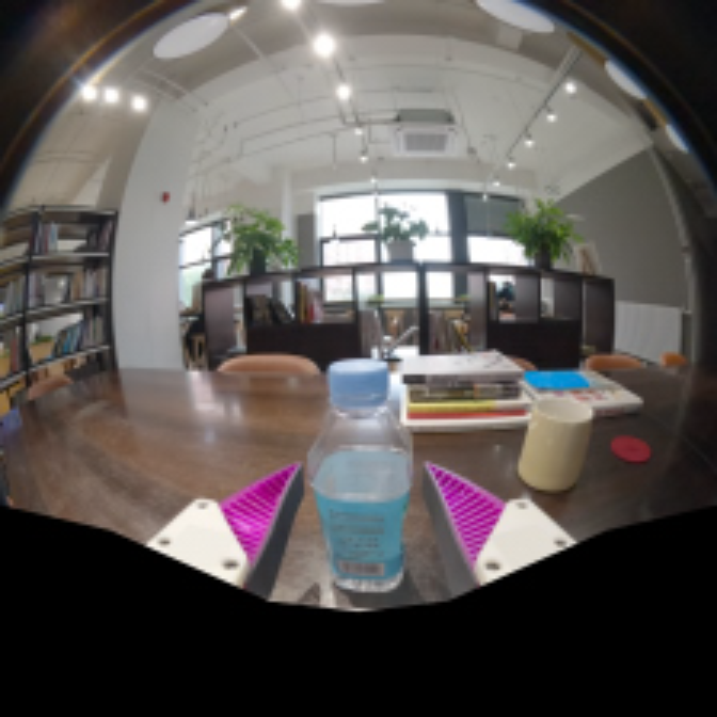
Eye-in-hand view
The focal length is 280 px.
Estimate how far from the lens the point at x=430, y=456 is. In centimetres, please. 35.8
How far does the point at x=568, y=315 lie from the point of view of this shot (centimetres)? 154.3
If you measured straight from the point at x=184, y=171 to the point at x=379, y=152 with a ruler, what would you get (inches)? 154.9
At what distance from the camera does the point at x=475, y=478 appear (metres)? 0.292
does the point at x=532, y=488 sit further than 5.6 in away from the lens yes
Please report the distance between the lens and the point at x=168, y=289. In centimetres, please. 241.2
